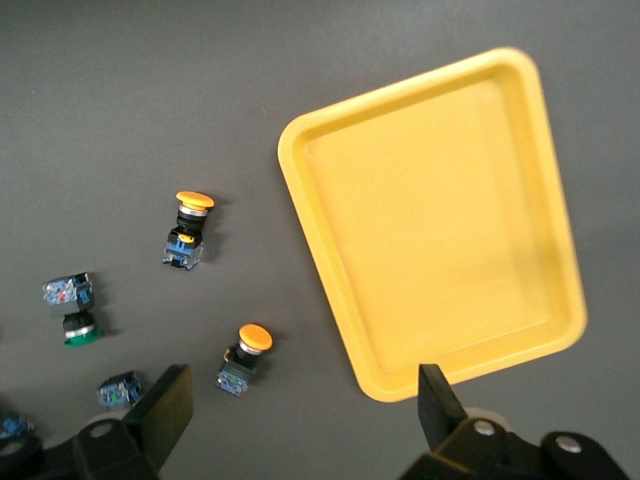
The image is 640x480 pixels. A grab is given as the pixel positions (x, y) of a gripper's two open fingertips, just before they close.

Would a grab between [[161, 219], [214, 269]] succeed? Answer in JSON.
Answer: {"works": true}

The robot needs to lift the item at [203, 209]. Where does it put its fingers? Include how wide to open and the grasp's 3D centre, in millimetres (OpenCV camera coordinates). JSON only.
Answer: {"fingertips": [[168, 221], [213, 236]], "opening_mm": 51, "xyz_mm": [-144, -14, 423]}

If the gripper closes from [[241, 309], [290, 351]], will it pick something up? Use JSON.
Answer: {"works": false, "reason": "slips"}

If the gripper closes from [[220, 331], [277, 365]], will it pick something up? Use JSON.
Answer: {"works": true}

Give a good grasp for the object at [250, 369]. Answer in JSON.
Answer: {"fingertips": [[220, 343], [266, 365]]}

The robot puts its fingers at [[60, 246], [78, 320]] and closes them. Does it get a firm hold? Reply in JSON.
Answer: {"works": false, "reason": "finger_hits_object"}

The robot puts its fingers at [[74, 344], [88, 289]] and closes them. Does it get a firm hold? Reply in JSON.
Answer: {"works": false, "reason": "finger_hits_object"}

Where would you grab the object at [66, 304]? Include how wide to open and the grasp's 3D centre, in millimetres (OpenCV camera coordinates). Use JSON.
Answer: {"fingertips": [[44, 306], [108, 302]], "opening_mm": 76, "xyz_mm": [-286, 73, 445]}

